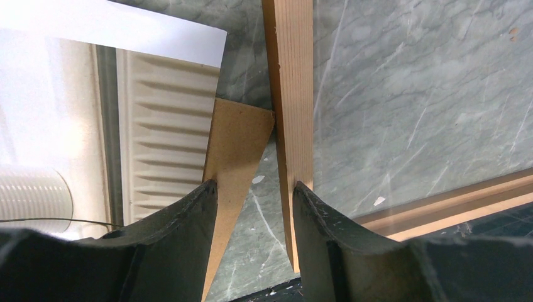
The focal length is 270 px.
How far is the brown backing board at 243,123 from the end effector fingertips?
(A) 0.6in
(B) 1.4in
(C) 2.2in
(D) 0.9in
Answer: (B)
